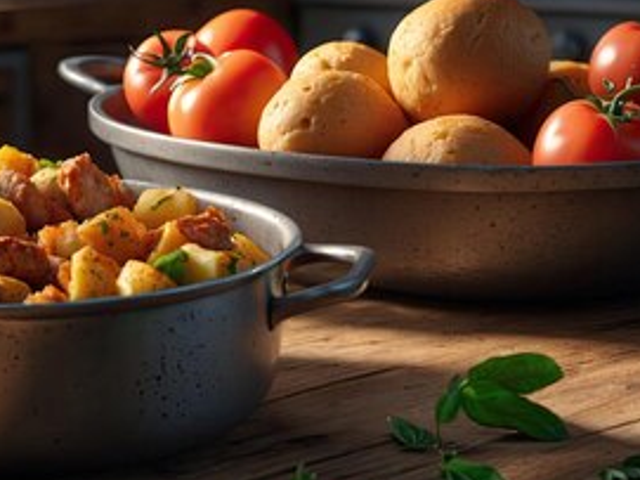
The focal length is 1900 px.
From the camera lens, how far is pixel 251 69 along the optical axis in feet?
4.12

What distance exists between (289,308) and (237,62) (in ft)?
1.31

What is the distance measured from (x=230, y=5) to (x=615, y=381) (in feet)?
8.26

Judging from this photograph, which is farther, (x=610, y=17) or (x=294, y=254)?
(x=610, y=17)

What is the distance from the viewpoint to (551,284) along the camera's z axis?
1.18m

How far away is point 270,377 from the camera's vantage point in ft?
3.02

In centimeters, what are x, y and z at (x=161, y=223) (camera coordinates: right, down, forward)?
(-8, -1, 101)

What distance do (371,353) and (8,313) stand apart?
35 centimetres

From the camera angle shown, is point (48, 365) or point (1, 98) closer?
point (48, 365)

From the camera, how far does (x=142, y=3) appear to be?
3319 mm

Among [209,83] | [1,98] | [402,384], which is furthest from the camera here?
[1,98]

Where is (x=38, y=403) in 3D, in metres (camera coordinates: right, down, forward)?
(-0.12, 0.07, 0.82)

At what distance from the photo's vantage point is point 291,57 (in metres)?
1.41

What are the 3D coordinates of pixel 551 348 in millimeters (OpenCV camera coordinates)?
(134, 63, 1122)

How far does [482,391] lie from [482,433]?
0.03 metres

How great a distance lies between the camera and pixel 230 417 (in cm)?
89

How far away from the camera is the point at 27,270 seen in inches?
34.6

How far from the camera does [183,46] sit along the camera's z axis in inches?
52.0

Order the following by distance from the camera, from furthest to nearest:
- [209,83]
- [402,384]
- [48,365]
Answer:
[209,83] > [402,384] > [48,365]

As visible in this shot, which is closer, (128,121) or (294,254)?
(294,254)

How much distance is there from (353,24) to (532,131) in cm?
236

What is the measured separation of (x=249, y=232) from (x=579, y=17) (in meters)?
2.37

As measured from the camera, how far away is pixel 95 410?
829 mm
